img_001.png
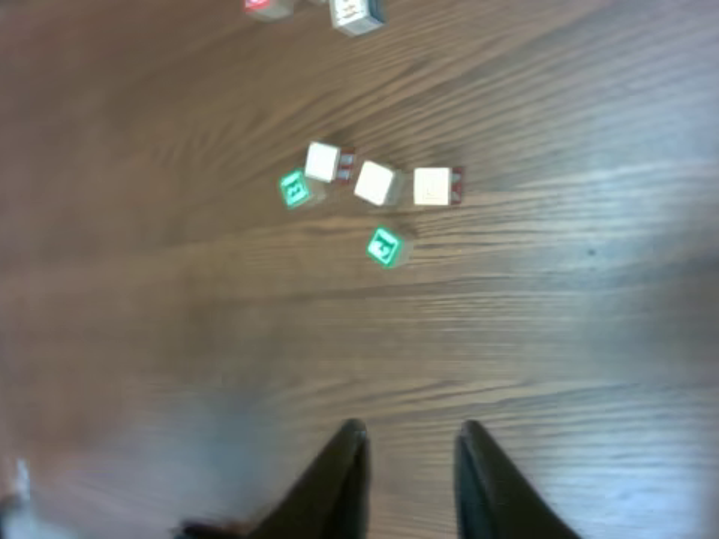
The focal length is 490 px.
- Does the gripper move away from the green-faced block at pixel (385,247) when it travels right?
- Yep
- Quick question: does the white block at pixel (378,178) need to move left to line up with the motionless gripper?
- Nope
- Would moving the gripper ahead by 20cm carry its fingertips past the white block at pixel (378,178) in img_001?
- Nope
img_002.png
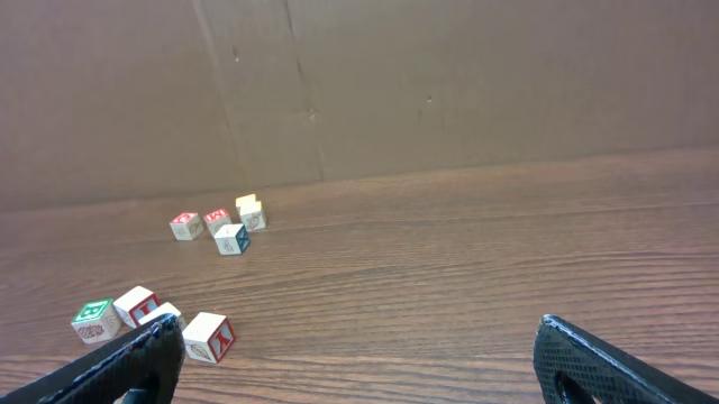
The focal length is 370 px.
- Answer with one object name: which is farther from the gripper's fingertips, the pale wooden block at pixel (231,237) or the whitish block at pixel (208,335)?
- The pale wooden block
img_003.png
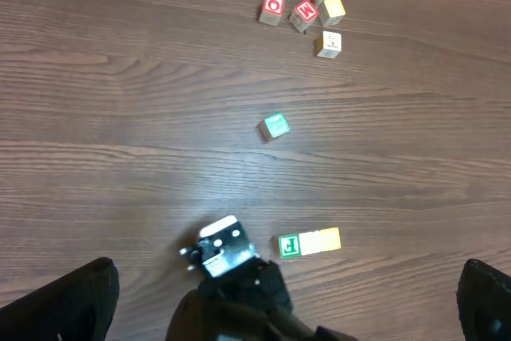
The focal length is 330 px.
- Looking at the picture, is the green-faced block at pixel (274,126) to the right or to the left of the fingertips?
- Left
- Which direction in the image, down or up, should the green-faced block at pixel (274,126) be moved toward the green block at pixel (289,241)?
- Down
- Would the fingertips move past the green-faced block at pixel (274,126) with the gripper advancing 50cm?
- Yep
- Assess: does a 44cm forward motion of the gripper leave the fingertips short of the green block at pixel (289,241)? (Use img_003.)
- Nope
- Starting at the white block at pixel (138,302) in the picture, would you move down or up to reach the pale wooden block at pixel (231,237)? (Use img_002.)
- Up
